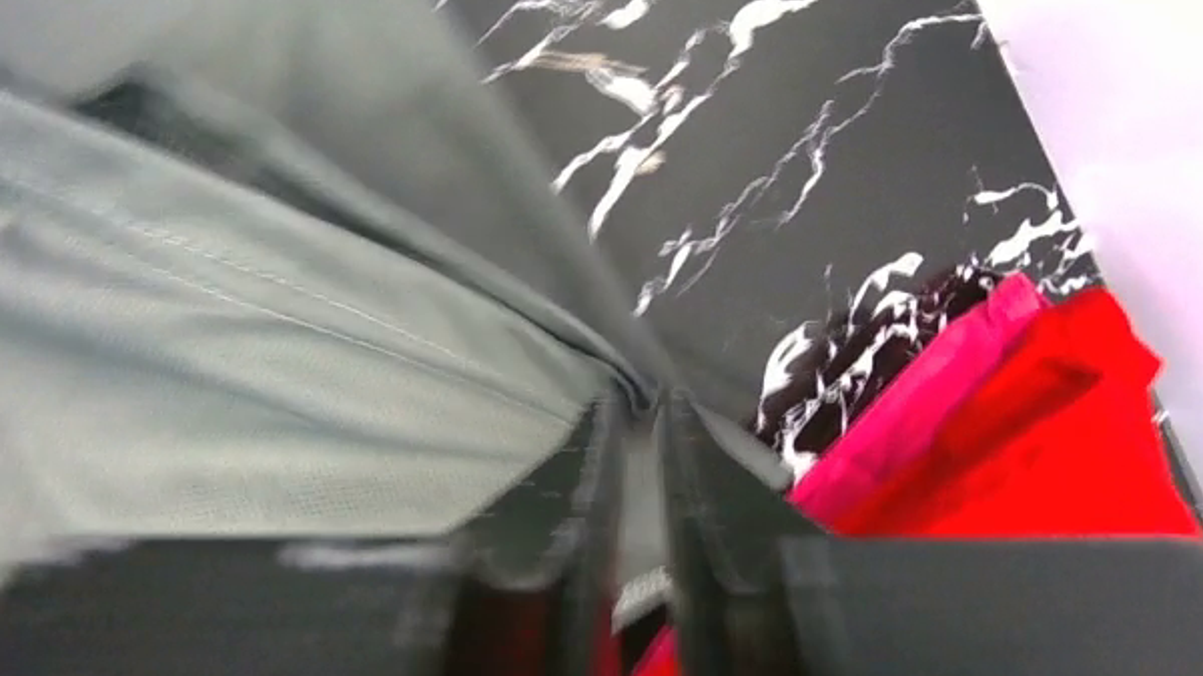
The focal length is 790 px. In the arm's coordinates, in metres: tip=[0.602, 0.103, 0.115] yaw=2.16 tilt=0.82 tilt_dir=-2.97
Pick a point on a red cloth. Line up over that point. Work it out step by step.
Red cloth: pixel (1053, 448)
Spot straight below the gripper: (519, 325)
Gap right in the image ≈ 0.148 m
Gap up in the image ≈ -0.039 m
Image right, in the arm's axes = (cos(yaw), sin(yaw)) = (cos(2.16), sin(2.16)) = (-0.556, 0.831)
Image up, in the arm's axes = (-sin(yaw), cos(yaw)) = (-0.831, -0.556)
Move = gap right * image right + gap up * image up = 0.148 * (-0.556, 0.831) + (-0.039) * (-0.831, -0.556) = (-0.050, 0.145) m
New position = tip + move = (0.602, 0.103) + (-0.050, 0.145) = (0.552, 0.248) m
Distance to move = sqrt((-0.050)^2 + 0.145^2) = 0.153 m
Already lined up (within 0.02 m)? 0.153 >= 0.02, so no
